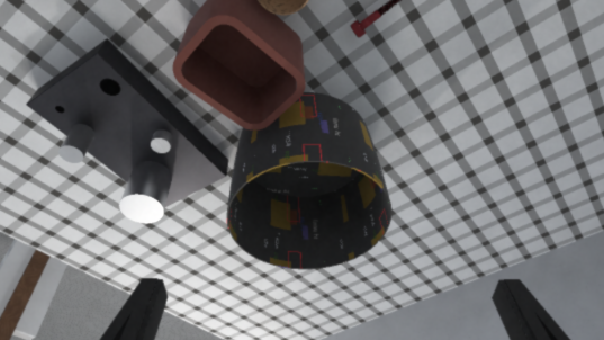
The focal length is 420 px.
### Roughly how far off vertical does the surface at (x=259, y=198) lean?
3 degrees

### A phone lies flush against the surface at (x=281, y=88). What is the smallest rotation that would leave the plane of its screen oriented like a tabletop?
90 degrees

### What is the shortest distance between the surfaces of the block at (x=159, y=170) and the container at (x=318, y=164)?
1 cm

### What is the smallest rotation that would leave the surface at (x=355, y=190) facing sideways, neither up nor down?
3 degrees

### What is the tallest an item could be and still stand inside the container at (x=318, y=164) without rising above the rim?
8 cm

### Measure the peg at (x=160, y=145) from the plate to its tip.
1 cm

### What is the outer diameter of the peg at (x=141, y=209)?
3 cm

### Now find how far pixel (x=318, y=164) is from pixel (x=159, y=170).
14 cm

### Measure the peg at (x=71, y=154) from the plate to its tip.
3 cm

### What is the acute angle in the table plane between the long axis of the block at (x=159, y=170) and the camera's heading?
29 degrees

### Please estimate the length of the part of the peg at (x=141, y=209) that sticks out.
4 cm

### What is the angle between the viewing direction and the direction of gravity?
43 degrees

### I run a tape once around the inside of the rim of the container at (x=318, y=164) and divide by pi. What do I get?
12 cm

